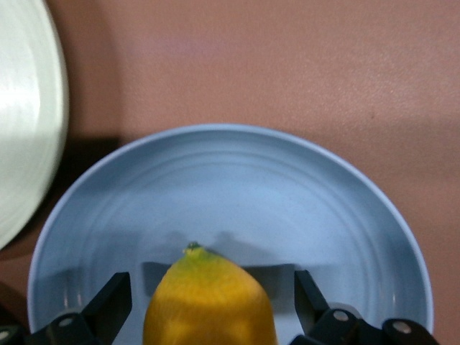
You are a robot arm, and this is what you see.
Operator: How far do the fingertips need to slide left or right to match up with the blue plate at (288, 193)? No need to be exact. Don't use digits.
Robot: right by forty millimetres
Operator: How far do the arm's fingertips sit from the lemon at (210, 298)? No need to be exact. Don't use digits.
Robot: fifty-one millimetres
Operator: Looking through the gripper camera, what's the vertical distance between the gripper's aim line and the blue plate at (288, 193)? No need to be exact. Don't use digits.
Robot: up by fifty-two millimetres
